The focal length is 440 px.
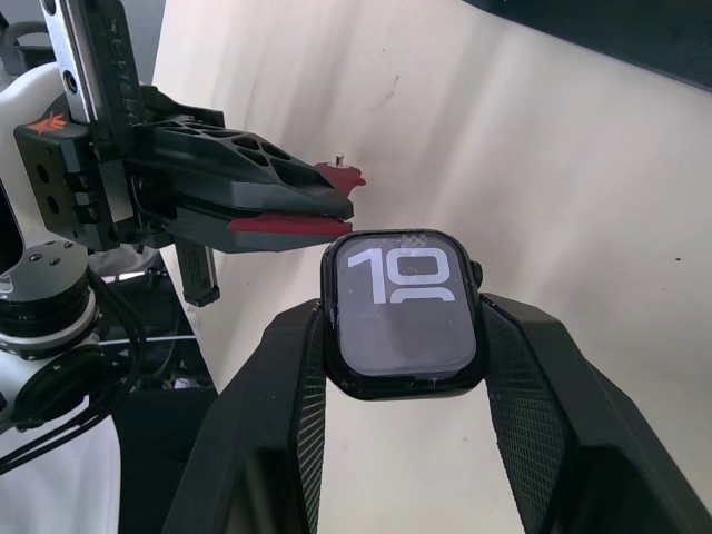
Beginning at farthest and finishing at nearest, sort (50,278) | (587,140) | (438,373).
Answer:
(50,278)
(587,140)
(438,373)

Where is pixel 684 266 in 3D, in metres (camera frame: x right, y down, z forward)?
(0.076, 0.001, 0.099)

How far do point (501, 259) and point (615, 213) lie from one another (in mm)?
35

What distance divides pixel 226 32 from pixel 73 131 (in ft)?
0.99

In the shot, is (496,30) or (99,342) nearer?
(496,30)

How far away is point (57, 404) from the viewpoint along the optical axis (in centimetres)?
30.9

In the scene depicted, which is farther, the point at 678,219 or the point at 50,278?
the point at 50,278

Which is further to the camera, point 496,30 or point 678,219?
point 496,30

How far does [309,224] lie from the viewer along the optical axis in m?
0.13

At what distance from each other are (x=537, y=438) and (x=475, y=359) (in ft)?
0.07

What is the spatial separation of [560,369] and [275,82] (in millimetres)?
273

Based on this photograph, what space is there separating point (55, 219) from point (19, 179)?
1.9cm

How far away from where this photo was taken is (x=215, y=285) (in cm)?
20.3

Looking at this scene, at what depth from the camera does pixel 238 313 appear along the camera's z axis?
291 mm

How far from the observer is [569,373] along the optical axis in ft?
0.22

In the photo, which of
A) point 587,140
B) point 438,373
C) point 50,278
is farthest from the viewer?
point 50,278

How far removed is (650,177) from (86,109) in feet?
0.52

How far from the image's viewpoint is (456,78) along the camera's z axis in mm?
161

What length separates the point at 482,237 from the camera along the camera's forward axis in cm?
14.4

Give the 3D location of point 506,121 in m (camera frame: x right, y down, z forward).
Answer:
(0.049, -0.046, 0.141)

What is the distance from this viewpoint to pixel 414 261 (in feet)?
0.32

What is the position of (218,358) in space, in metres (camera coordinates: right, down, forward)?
(-0.097, 0.067, 0.306)

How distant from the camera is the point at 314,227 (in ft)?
0.42
